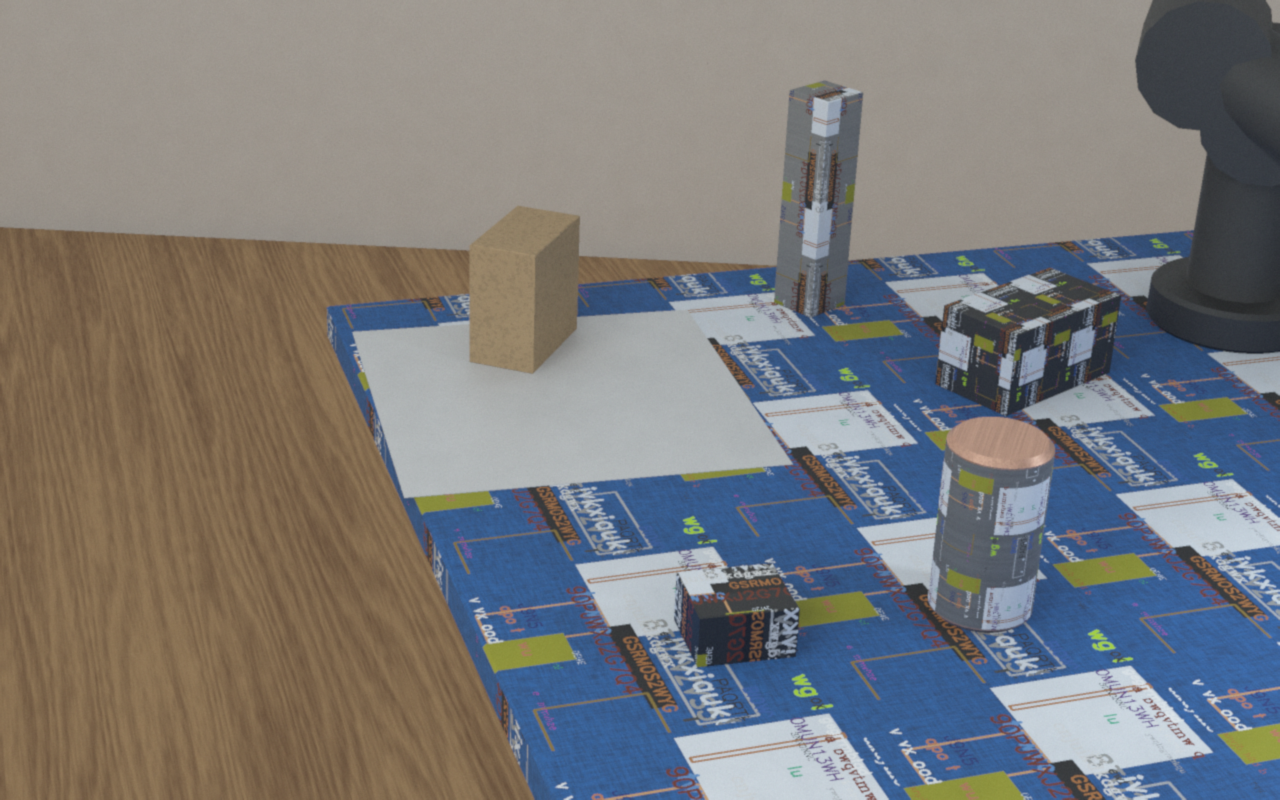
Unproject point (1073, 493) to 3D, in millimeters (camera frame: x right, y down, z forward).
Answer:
(307, 66, 1450)

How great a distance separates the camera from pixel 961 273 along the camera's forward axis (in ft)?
5.958

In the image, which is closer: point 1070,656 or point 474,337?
point 1070,656

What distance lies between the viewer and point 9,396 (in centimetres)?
334.9

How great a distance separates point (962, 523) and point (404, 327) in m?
0.584

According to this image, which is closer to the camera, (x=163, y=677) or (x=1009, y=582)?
(x=1009, y=582)

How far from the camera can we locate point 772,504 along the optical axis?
141.8 centimetres

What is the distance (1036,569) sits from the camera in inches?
50.12

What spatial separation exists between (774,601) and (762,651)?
31mm

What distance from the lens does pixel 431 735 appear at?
2545 millimetres

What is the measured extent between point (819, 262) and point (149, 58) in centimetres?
247.2

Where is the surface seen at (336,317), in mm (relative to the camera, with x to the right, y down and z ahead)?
(-249, -68, 1676)

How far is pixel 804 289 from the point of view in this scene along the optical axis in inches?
67.25

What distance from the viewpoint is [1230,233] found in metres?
1.669

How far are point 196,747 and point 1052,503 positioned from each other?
1399 millimetres

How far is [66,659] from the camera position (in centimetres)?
266.5

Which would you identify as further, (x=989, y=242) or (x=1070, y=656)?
(x=989, y=242)
